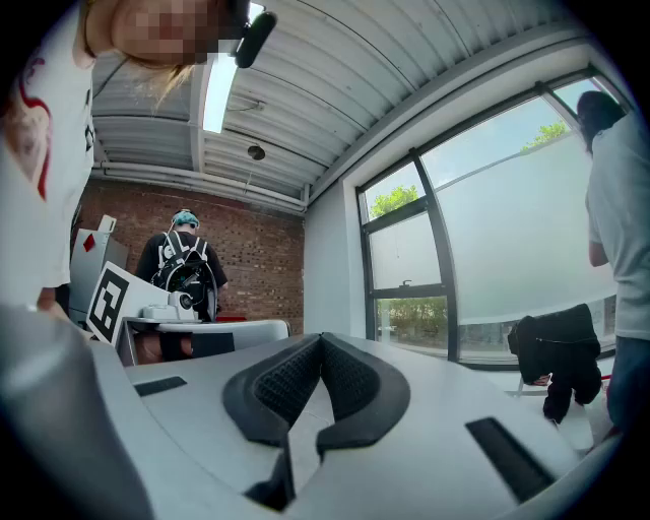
The actual distance between the spot at pixel (294, 143) and the spot at pixel (463, 228) is close to 2.2 m.
By my estimate, the spot at pixel (463, 228) is 1.0 m from the camera.
Straight-line distance, the spot at pixel (291, 129) to the spot at pixel (270, 278): 2.2 m.
Checking the spot at pixel (437, 200) against the spot at pixel (291, 129), the one with less depth is the spot at pixel (437, 200).
The depth of the spot at pixel (245, 310) is 2.0 m.
